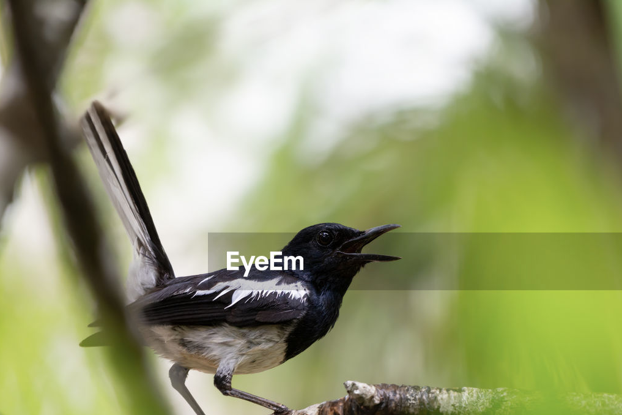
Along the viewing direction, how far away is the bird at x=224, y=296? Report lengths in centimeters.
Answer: 39.8
